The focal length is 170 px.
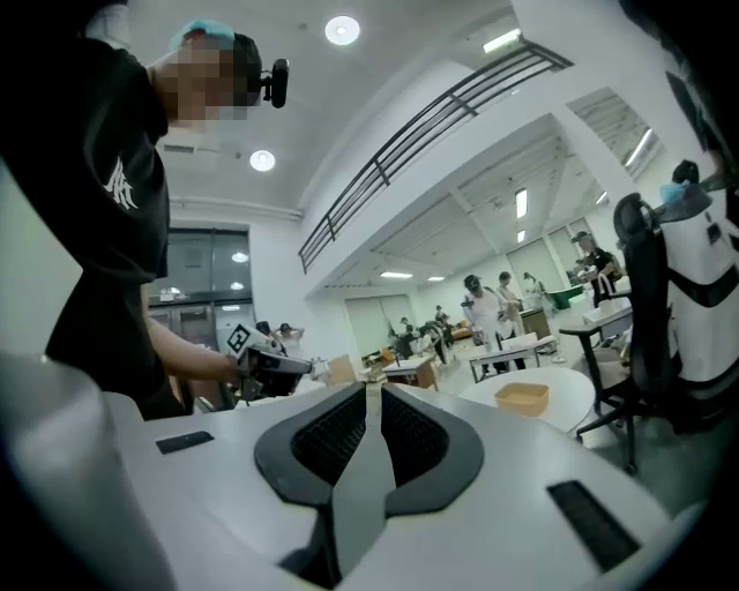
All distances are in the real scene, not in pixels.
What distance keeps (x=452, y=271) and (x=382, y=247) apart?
4.175 metres

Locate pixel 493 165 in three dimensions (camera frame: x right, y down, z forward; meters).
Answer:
(1.664, -1.805, 1.742)

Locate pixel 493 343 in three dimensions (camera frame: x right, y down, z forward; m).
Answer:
(1.266, 0.467, 1.563)

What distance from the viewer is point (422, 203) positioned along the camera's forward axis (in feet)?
6.502

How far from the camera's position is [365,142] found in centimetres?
271.6

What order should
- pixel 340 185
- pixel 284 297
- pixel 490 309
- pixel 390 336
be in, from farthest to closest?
1. pixel 390 336
2. pixel 284 297
3. pixel 340 185
4. pixel 490 309

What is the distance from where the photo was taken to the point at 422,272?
5.472 m

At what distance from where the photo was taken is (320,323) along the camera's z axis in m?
4.363

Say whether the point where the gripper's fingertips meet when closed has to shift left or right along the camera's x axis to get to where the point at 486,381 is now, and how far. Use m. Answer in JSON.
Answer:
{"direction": "right", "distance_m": 0.538}

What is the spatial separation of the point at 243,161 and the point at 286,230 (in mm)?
2131

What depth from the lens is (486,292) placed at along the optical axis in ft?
6.068

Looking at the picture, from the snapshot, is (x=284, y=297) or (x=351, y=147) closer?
(x=351, y=147)

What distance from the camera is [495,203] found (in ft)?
7.134

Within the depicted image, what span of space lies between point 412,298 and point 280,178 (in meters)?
5.575

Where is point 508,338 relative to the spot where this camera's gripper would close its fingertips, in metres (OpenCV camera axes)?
(1.580, 0.411, 1.566)

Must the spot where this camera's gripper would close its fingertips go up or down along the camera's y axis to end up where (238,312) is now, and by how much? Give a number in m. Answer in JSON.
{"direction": "down", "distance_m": 0.265}

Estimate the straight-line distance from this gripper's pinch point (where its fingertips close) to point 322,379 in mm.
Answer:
4082

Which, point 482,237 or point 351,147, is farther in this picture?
point 482,237

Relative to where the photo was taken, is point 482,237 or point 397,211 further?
point 482,237

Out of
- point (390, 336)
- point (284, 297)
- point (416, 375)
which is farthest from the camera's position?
point (390, 336)

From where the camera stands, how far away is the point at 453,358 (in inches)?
169.10

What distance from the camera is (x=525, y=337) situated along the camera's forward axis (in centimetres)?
144.2

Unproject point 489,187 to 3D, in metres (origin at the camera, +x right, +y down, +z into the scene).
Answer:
(1.887, -1.775, 2.209)

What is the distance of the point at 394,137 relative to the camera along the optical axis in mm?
2087

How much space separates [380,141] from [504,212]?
296.4 centimetres

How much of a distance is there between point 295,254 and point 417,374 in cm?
416.7

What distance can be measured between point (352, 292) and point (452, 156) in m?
4.355
